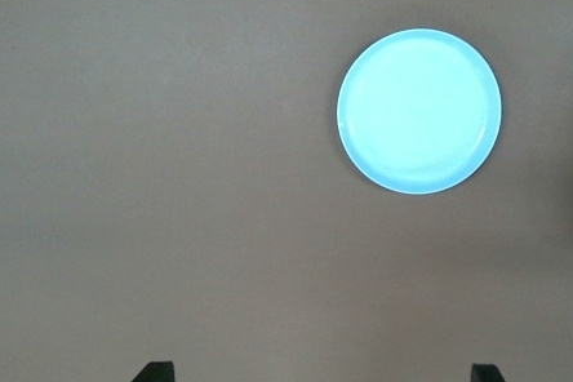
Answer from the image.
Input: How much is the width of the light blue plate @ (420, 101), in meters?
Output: The real width of the light blue plate @ (420, 101) is roughly 0.187 m.
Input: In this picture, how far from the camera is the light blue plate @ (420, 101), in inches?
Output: Relative to the camera, the light blue plate @ (420, 101) sits at a depth of 22.8 in.
